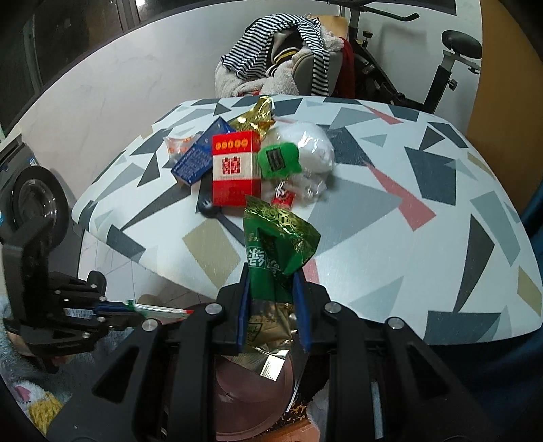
**Please verify whether the lens is less than 500mm from the blue box near (197, 160). (yes/no)**
yes

**Need the camera-distance difference: the red box near (234, 170) minus the green foil packet near (275, 245). Report lengths in millimetres.**
The gap is 126mm.

**What's the range from the camera to the gold wrapper near (258, 116)? Report lengths in millimetres.**
Roughly 266mm from the viewpoint.

**What's the depth to the table near (424, 265)? Report lengths in millimetres.**
Close to 173mm.

**Determine the distance from the red box near (234, 170) to the spot at (444, 252). Report lengths in millimetres.**
263mm or so.

**Tell me how far into the scene the spot at (269, 65) sits, measured from the camera. Report lengths in millimetres.**
Approximately 754mm.

